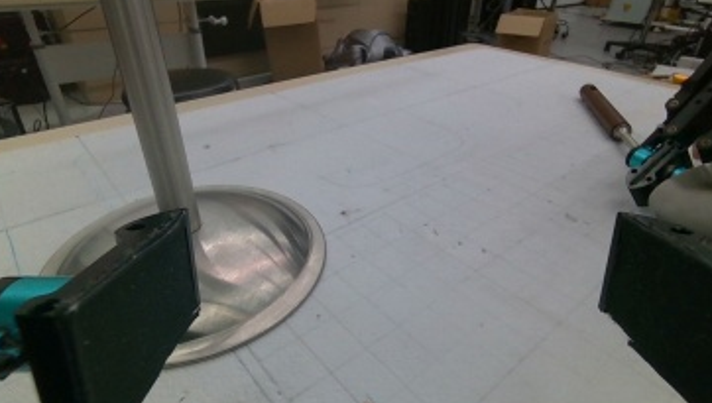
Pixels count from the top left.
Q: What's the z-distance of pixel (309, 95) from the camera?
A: 48.4 cm
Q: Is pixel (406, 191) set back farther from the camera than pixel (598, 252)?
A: Yes
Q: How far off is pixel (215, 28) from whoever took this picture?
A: 235.0 cm
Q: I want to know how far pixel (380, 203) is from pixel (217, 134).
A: 18.3 cm
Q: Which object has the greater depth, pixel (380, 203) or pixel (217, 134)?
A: Pixel (217, 134)
